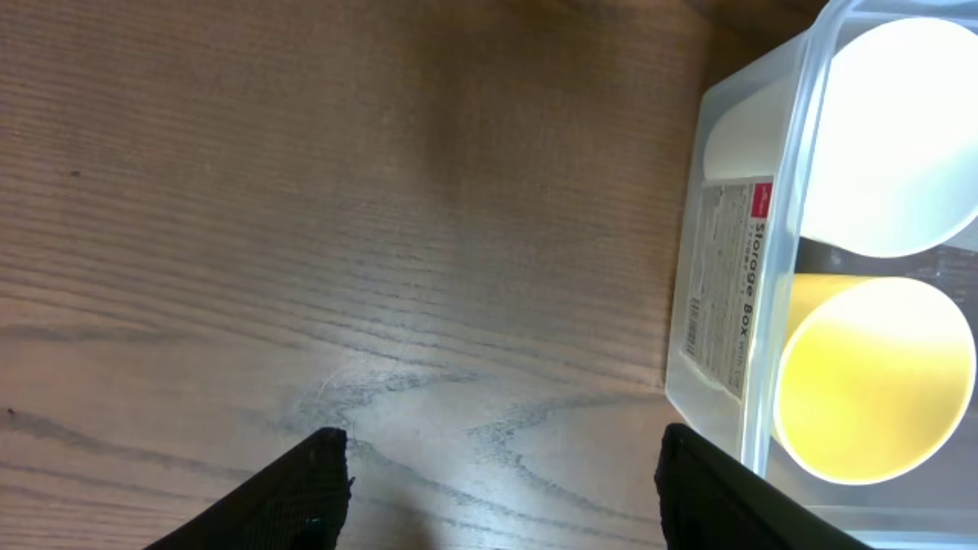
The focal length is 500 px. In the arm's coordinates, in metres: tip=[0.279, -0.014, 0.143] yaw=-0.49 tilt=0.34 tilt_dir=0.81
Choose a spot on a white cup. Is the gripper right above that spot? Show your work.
White cup: pixel (891, 200)
Spot straight below the gripper: (461, 301)
Offset right in the picture: about 0.154 m
Offset up in the picture: about 0.051 m
Picture right, in the arm's axes = (cos(yaw), sin(yaw)) = (cos(-0.49), sin(-0.49)) = (0.882, -0.471)
Picture up, in the arm's axes = (-sin(yaw), cos(yaw)) = (0.471, 0.882)
Move = offset right * picture right + offset up * picture up = 0.154 * (0.882, -0.471) + 0.051 * (0.471, 0.882) = (0.160, -0.028) m
Goal = tip + move = (0.279, -0.014) + (0.160, -0.028) = (0.439, -0.042) m
Distance to move = sqrt(0.160^2 + (-0.028)^2) = 0.162 m
Lined up (within 0.02 m)? 0.162 >= 0.02, so no
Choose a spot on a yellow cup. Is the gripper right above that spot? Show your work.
Yellow cup: pixel (877, 358)
Spot straight below the gripper: (461, 301)
Offset right in the picture: about 0.170 m
Offset up in the picture: about -0.013 m
Picture right, in the arm's axes = (cos(yaw), sin(yaw)) = (cos(-0.49), sin(-0.49)) = (0.882, -0.471)
Picture up, in the arm's axes = (-sin(yaw), cos(yaw)) = (0.471, 0.882)
Move = offset right * picture right + offset up * picture up = 0.170 * (0.882, -0.471) + (-0.013) * (0.471, 0.882) = (0.144, -0.092) m
Goal = tip + move = (0.279, -0.014) + (0.144, -0.092) = (0.423, -0.106) m
Distance to move = sqrt(0.144^2 + (-0.092)^2) = 0.171 m
Lined up (within 0.02 m)? 0.171 >= 0.02, so no
